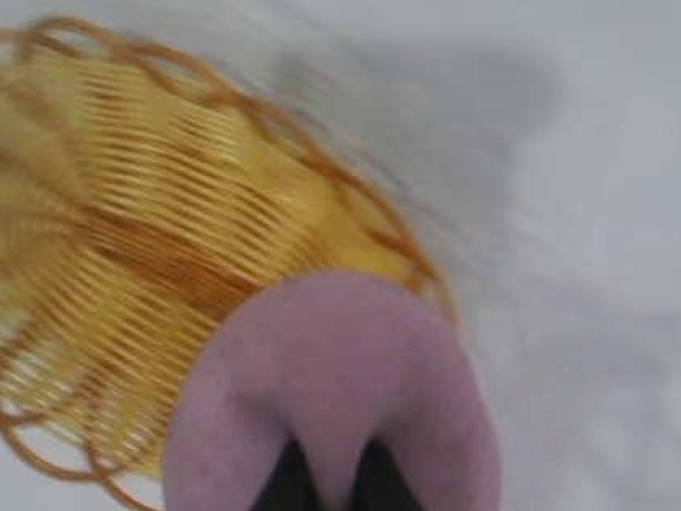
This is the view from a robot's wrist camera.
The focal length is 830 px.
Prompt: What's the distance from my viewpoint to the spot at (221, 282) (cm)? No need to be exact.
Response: 25 cm

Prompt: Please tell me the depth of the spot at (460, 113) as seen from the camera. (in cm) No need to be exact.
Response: 26 cm

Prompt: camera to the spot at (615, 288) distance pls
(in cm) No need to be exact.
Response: 26 cm

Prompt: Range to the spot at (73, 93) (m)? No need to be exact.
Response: 0.24 m

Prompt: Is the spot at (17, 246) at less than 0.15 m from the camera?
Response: no

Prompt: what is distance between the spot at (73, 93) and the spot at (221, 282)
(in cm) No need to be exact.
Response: 7 cm

